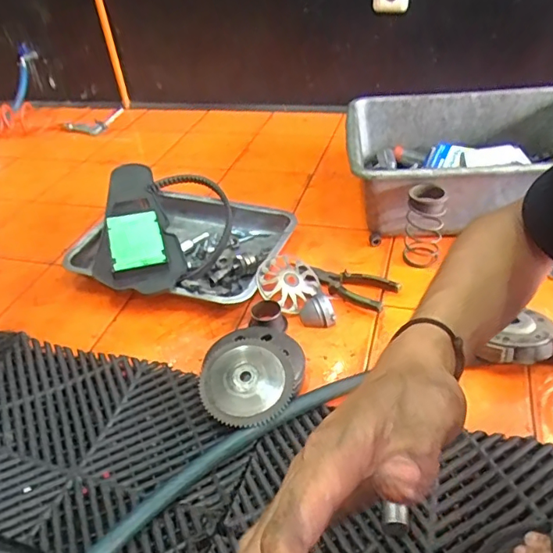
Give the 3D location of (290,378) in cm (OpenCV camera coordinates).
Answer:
(1.7, 12.7, 63.0)

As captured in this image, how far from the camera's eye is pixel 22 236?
1.061 metres

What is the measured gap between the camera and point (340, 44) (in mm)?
1215

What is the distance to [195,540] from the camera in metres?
0.508

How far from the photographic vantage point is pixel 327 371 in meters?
0.676

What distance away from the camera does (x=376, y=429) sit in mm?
224

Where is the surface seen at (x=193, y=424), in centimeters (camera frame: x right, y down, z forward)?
(-10.4, 18.5, 63.1)

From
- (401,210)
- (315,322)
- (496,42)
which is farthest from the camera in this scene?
(496,42)

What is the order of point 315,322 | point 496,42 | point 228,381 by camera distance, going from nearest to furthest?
1. point 228,381
2. point 315,322
3. point 496,42

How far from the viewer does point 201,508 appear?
540 mm

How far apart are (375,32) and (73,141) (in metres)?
0.821

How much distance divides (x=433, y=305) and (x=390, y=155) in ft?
2.457

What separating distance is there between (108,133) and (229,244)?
69.2 cm

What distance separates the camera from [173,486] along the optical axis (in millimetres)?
548

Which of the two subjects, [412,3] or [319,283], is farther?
[412,3]

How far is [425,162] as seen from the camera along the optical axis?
0.997m

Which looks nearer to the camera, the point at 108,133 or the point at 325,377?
the point at 325,377

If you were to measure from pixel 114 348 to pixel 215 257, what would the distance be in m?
0.225

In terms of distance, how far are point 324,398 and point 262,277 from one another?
0.729 ft

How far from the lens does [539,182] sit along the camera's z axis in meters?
0.413

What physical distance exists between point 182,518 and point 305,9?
3.676ft

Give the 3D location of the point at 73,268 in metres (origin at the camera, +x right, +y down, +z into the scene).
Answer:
(-0.332, -0.013, 0.830)
